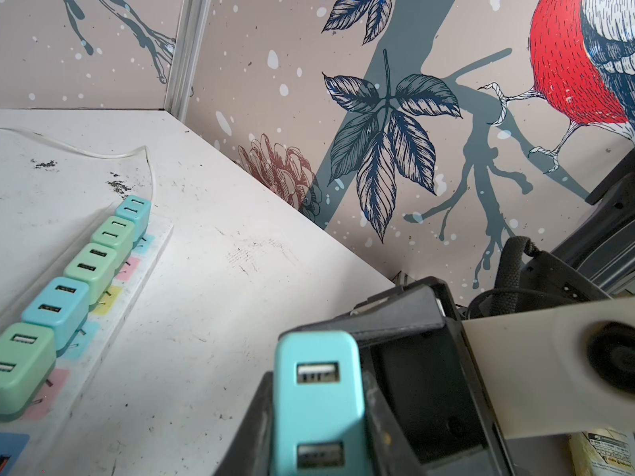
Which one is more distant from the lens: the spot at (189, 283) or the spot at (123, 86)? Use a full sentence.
Of the spot at (189, 283) and the spot at (123, 86), the one farther from the camera is the spot at (123, 86).

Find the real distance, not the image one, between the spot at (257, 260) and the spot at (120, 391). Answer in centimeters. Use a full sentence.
From the spot at (257, 260) to the spot at (120, 391) it is 24 cm.

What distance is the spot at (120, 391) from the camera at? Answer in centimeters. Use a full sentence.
The camera is separated from the spot at (120, 391) by 25 cm.

